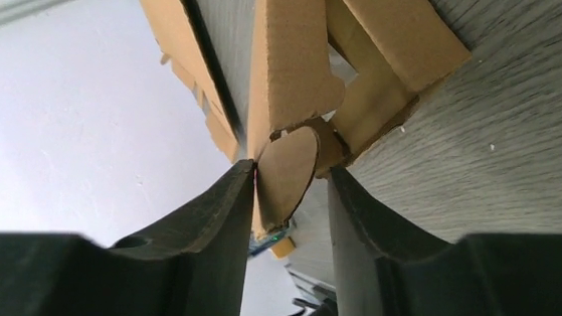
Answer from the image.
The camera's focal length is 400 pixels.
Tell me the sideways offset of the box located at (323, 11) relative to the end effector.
Right 1.2 centimetres
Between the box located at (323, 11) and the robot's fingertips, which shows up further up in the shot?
The box located at (323, 11)
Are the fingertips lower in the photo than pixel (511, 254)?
No
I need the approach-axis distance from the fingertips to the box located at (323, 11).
Approximately 4.2 centimetres
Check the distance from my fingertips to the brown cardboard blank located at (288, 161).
Approximately 2.0 centimetres
